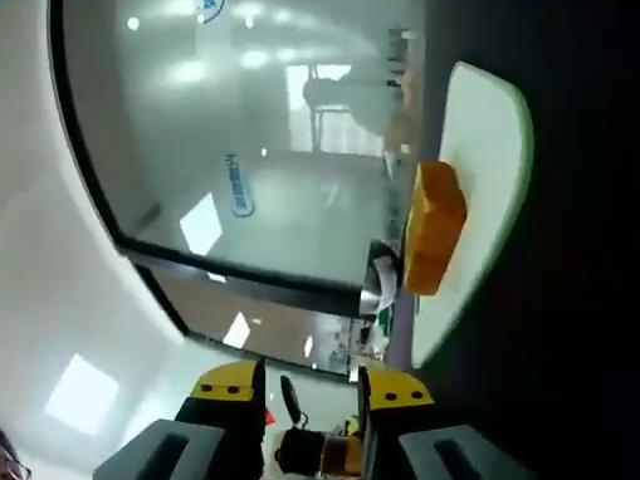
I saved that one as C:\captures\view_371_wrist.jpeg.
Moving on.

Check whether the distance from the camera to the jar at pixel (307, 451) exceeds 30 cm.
No
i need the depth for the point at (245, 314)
About 154.5 cm.
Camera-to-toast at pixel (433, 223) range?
The toast at pixel (433, 223) sits about 19.2 cm away.
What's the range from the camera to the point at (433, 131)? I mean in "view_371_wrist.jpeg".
About 37.6 cm.
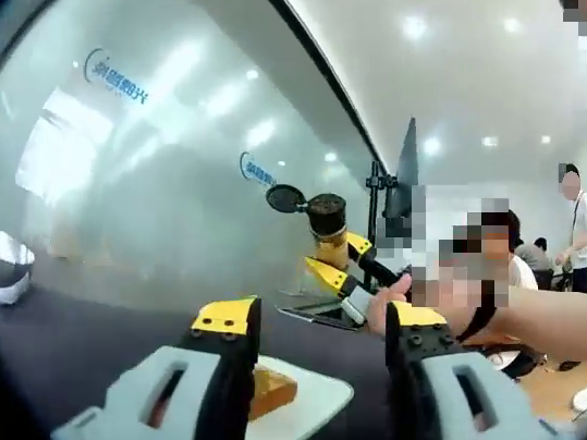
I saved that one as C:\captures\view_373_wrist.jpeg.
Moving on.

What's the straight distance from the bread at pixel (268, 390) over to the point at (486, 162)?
About 323.8 cm apart.
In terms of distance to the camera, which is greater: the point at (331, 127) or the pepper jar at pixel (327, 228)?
The point at (331, 127) lies farther out.
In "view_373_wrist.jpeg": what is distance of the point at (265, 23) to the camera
Around 86.7 cm.
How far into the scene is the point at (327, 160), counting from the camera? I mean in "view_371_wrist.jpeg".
Somewhere near 71.4 cm.
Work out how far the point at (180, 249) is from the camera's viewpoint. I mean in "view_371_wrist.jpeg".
Around 117.2 cm.
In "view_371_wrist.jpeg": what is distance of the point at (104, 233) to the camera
That's 122.5 cm.
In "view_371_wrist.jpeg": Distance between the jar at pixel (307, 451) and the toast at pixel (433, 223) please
Roughly 18.8 cm.
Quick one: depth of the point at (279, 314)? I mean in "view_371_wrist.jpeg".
About 145.7 cm from the camera.
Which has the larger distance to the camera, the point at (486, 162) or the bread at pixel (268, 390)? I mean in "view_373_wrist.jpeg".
The farther one is the point at (486, 162).
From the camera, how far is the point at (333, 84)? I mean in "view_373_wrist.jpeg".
Depth: 155.1 cm.
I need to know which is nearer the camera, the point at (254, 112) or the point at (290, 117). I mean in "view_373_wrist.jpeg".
The point at (254, 112) is nearer the lens.
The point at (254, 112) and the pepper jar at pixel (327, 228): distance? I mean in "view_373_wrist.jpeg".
Best guess: 82.3 cm.
